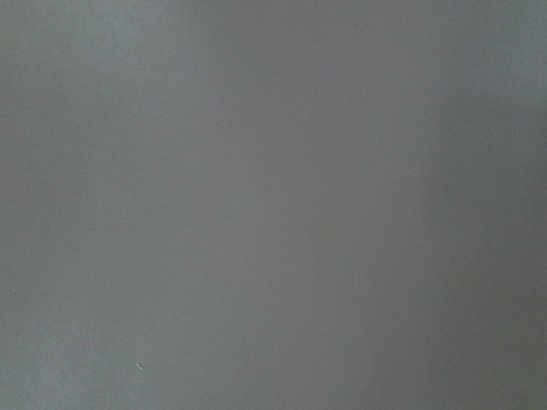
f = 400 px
The picture puts point x=83, y=188 at a depth of 15.1 inches.
The picture puts point x=344, y=131 at a depth of 15.0 inches.
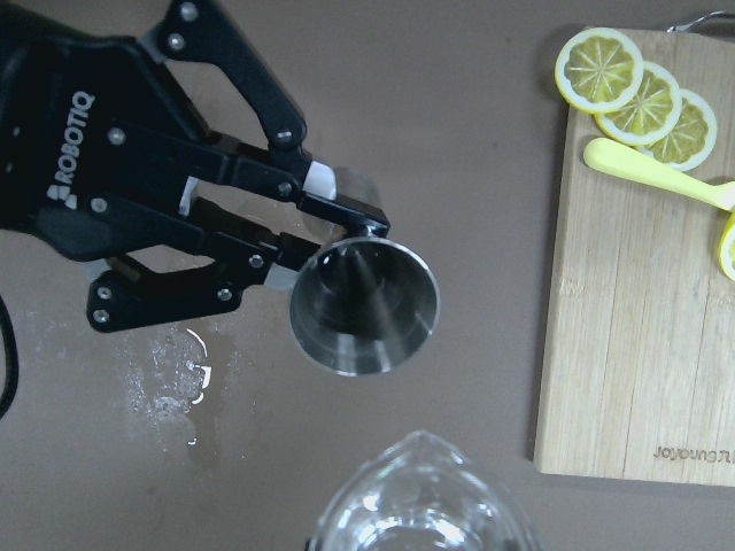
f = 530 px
The picture puts point x=200, y=457 at a depth of 16.7 inches.
The picture puts point x=140, y=409 at a depth of 16.6 inches.
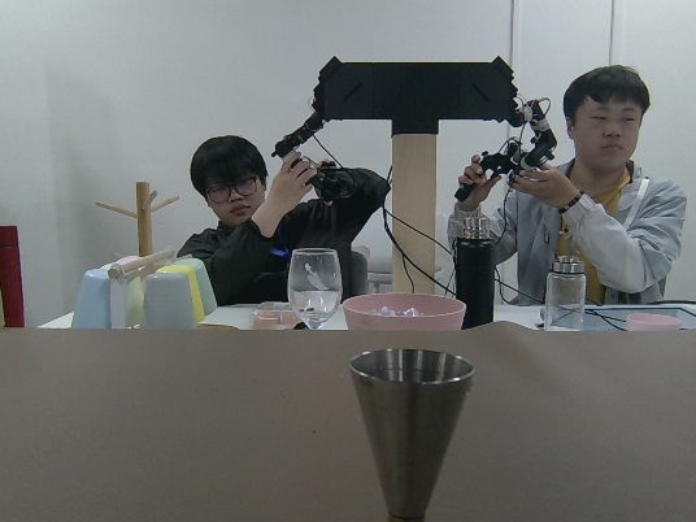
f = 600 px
The picture puts point x=169, y=60 at a depth of 101.5 inches.
The picture puts point x=24, y=120 at a depth of 102.3 inches.
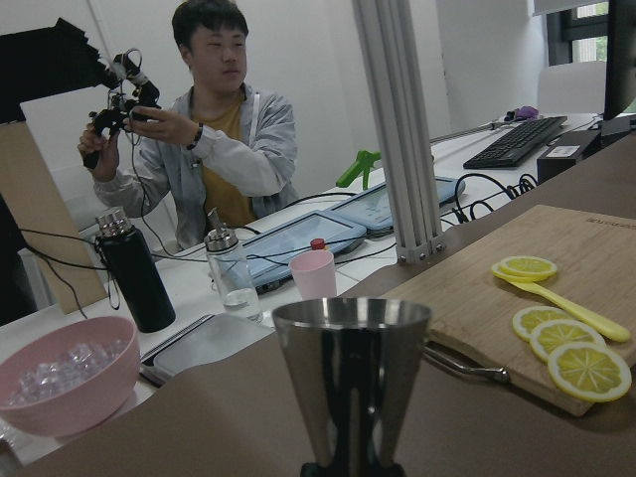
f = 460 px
The picture puts point x=79, y=428 at a depth of 22.6 inches.
The picture puts point x=454, y=419 at a depth of 14.7 inches.
